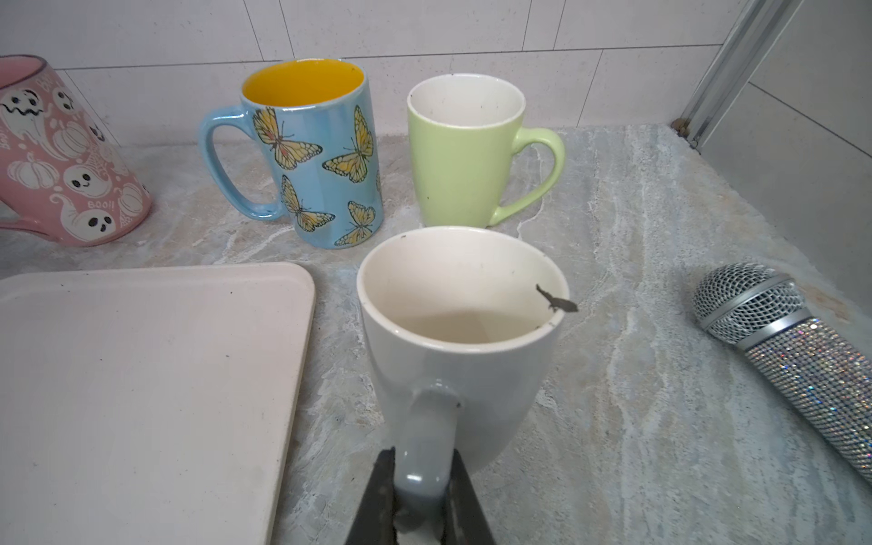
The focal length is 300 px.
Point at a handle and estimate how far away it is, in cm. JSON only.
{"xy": [546, 137], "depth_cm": 20.7}
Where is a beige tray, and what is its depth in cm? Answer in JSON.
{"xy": [152, 362], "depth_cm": 21.5}
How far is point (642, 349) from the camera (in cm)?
21.5
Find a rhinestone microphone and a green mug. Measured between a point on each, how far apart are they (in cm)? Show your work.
Rhinestone microphone: pixel (749, 303), depth ≈ 18.7 cm
Green mug: pixel (468, 135), depth ≈ 19.7 cm
Difference in the image plane ≈ 19.9 cm
Depth difference = 19.7 − 18.7 = 1.0 cm
Straight-line distance = √(difference in the image plane² + depth difference²) = √(19.9² + 1.0²) = 19.9 cm
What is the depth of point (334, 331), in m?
0.23
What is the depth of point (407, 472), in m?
0.07
